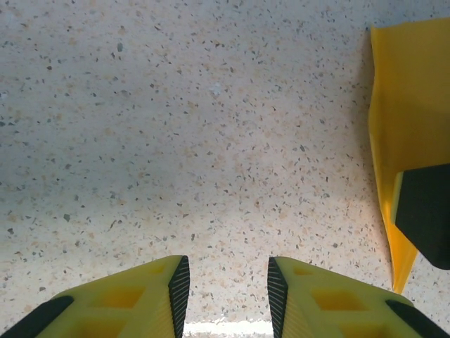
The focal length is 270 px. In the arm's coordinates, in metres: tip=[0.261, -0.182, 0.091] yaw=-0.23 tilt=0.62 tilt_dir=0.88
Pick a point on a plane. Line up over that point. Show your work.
Plane: pixel (408, 106)
Spot straight below the gripper: (190, 232)
Gap right in the picture ≈ 0.166 m
Gap up in the picture ≈ 0.091 m
Picture right, in the arm's axes = (cos(yaw), sin(yaw)) = (cos(-0.23), sin(-0.23)) = (0.974, -0.228)
Picture up, in the arm's axes = (-sin(yaw), cos(yaw)) = (0.228, 0.974)
Move = gap right · picture right + gap up · picture up = 0.166 · (0.974, -0.228) + 0.091 · (0.228, 0.974) = (0.182, 0.051) m
Goal = tip + move = (0.261, -0.182) + (0.182, 0.051) = (0.443, -0.131) m
Length of the move = √(0.182² + 0.051²) = 0.189 m
Lined up before the move (within 0.02 m)? 0.189 ≥ 0.02, so no
